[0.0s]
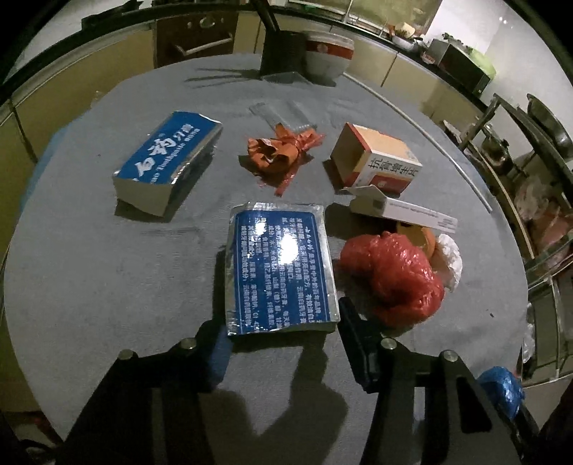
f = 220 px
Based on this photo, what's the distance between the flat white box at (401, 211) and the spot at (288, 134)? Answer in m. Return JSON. {"answer_m": 0.136}
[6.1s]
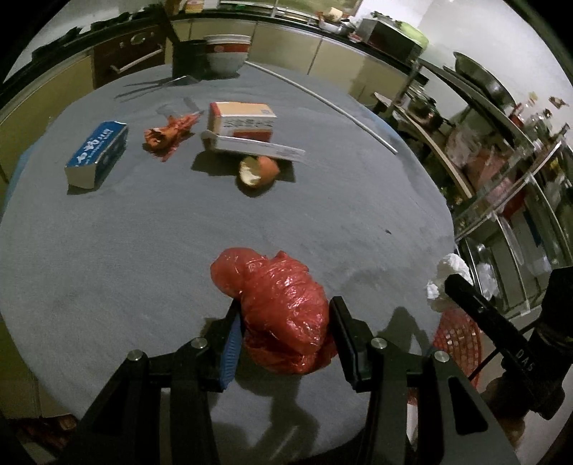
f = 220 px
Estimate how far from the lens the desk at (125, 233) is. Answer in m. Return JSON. {"answer_m": 0.169}
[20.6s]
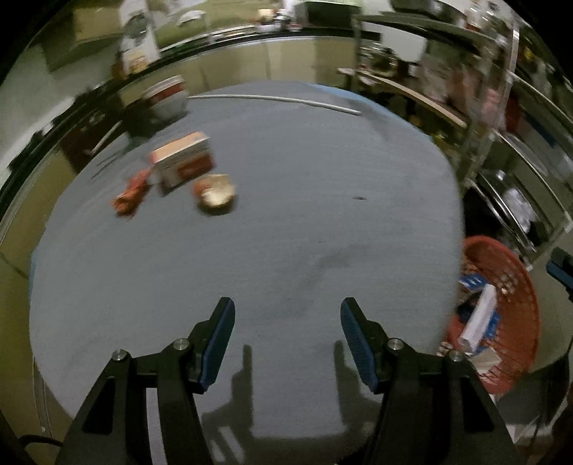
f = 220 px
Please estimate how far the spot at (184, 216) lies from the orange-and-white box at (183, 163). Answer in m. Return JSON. {"answer_m": 0.079}
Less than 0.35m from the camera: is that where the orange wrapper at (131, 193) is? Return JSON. {"answer": true}
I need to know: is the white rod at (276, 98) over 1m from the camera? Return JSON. {"answer": false}
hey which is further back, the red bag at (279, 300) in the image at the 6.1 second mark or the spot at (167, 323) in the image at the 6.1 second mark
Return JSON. {"answer": "spot at (167, 323) in the image at the 6.1 second mark"}
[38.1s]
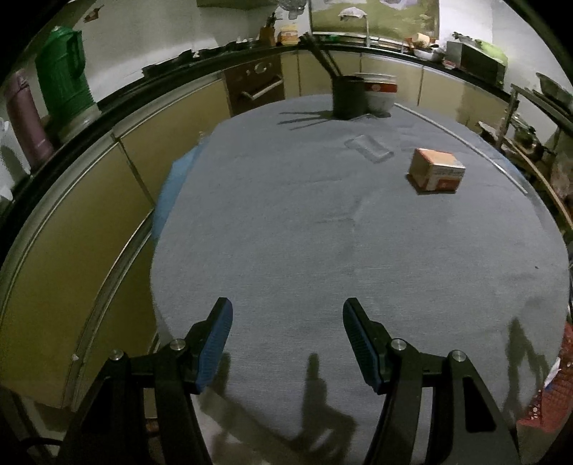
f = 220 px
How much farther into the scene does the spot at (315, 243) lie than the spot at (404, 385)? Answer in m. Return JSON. {"answer_m": 0.178}
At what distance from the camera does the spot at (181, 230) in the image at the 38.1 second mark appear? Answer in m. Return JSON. {"answer_m": 0.258}
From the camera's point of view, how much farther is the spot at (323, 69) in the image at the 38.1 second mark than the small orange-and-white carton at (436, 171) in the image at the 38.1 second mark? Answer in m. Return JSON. {"answer_m": 0.866}
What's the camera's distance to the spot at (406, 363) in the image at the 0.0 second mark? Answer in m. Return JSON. {"answer_m": 0.062}
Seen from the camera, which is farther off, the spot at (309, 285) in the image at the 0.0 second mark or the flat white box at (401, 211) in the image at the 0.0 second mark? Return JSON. {"answer": "flat white box at (401, 211) in the image at the 0.0 second mark"}
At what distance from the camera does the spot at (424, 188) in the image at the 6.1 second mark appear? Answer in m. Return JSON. {"answer_m": 0.349}
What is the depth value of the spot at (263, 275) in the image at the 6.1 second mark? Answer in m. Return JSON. {"answer_m": 0.099}
